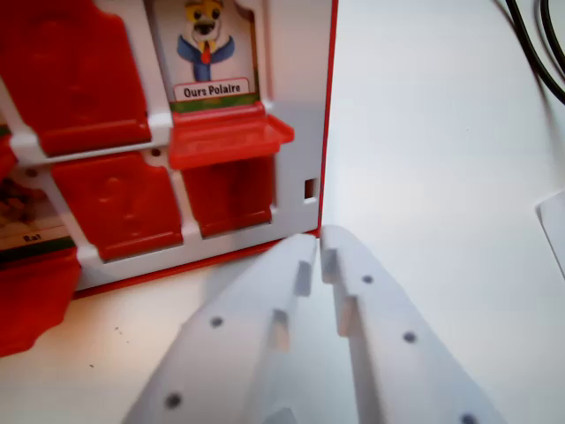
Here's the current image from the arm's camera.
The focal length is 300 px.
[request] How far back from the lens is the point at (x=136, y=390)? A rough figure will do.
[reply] 11 cm
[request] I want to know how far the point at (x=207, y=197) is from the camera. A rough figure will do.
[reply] 10 cm
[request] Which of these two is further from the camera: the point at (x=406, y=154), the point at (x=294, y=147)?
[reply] the point at (x=406, y=154)
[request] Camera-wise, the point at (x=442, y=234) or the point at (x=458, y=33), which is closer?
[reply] the point at (x=442, y=234)
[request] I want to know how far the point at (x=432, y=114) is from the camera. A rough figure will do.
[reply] 16 cm
